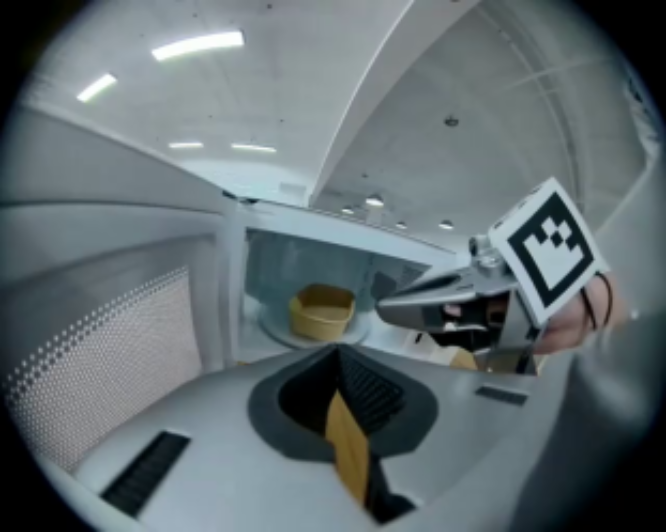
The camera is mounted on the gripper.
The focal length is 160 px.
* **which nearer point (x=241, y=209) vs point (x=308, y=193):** point (x=241, y=209)
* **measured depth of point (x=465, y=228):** 478.2 cm
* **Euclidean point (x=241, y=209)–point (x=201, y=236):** 6.7 cm
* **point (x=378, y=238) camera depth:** 18.6 cm
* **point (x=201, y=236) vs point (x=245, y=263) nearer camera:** point (x=201, y=236)
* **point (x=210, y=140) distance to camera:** 332.4 cm
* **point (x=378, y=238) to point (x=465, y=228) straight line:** 689.4 cm
